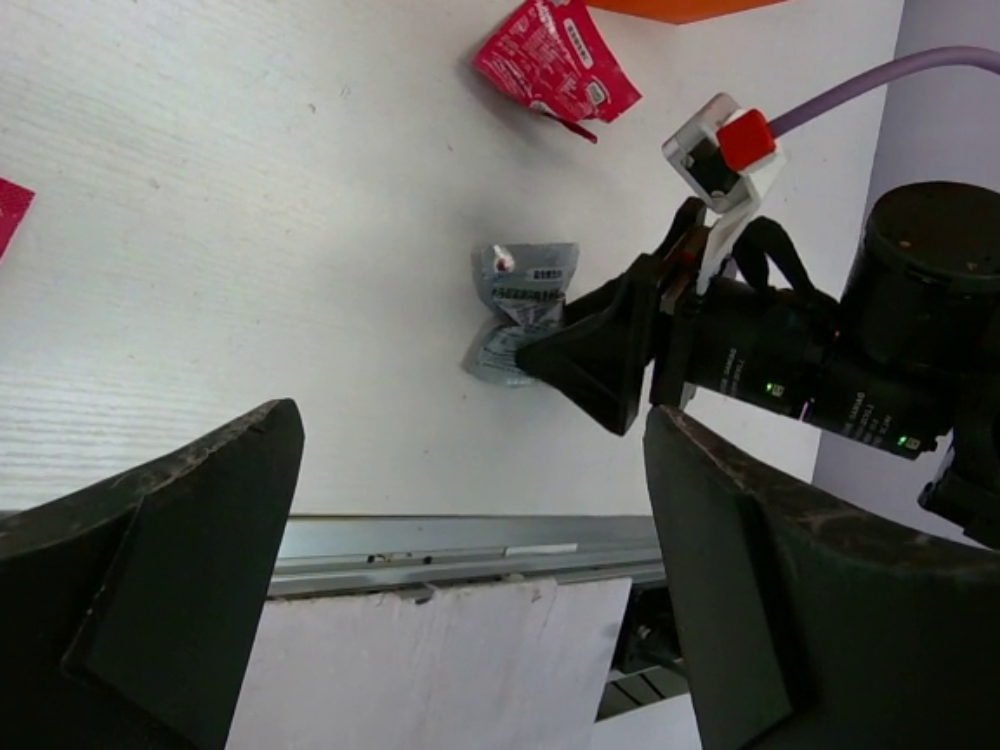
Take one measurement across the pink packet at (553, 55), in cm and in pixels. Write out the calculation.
Physical size ≈ 9.0 cm
Edges: (514, 10), (611, 121)
Apparent size = √((611 − 514)² + (121 − 10)²) = 147 px
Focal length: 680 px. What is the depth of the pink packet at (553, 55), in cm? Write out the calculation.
Depth = focal length × physical size / apparent size = 680 × 9.0 / 147 = 41.6 cm
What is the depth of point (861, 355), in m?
0.289
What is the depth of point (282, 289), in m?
0.312
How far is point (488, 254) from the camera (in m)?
0.393
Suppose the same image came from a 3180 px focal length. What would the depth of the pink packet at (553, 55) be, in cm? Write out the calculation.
Depth = focal length × physical size / apparent size = 3180 × 9.0 / 147 = 194.7 cm
